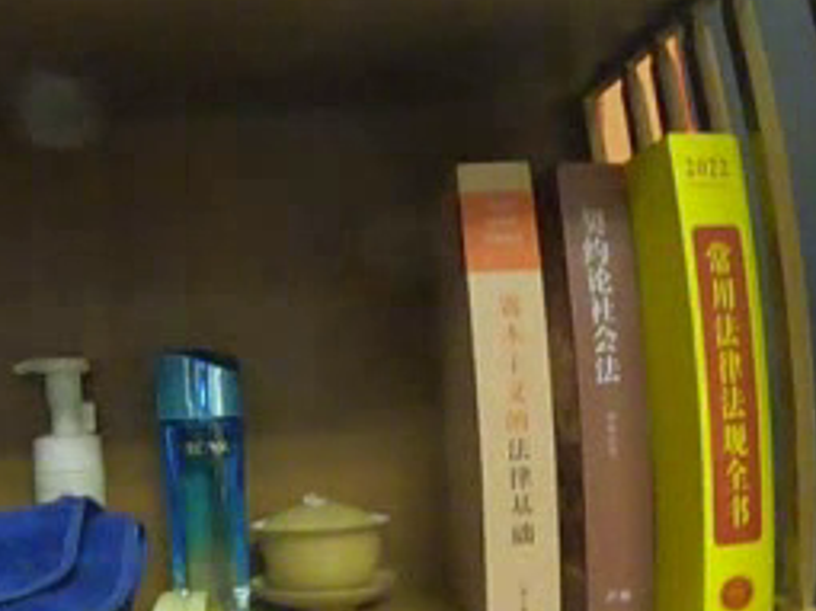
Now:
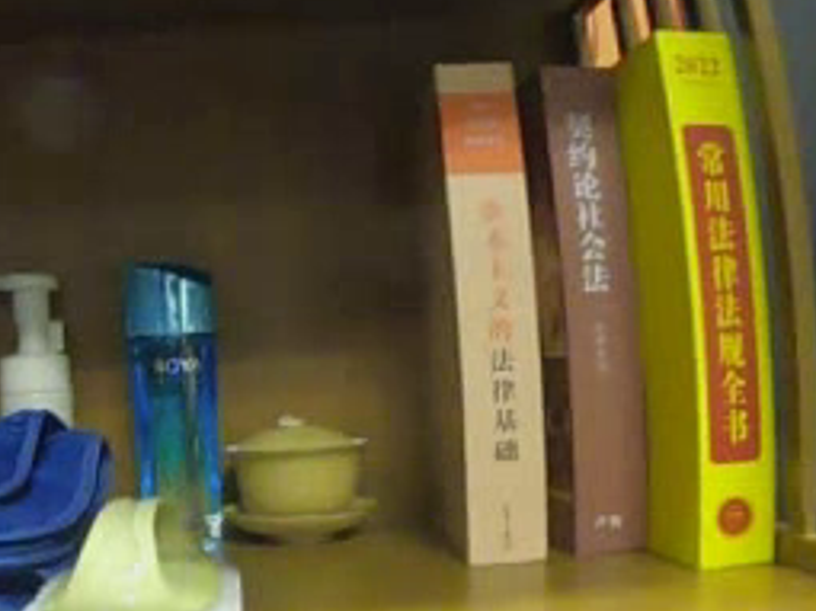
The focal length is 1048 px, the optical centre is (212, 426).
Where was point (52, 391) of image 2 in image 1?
[86, 473]
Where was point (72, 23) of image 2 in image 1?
[101, 109]
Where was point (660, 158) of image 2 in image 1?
[671, 257]
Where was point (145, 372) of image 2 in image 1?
[176, 453]
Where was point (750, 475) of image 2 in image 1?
[751, 554]
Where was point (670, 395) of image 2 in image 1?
[677, 480]
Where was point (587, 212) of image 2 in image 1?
[600, 306]
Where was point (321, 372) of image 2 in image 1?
[343, 452]
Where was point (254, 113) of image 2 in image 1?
[278, 197]
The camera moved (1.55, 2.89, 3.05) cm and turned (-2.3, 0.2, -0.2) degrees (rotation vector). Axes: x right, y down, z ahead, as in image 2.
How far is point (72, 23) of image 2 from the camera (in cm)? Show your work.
Match in image 1: (101, 109)
Lens distortion: too large to triangulate
Estimated depth ≈ 64.0 cm
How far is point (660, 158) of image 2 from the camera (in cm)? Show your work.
Match in image 1: (671, 257)
Lens distortion: too large to triangulate
Estimated depth ≈ 45.0 cm
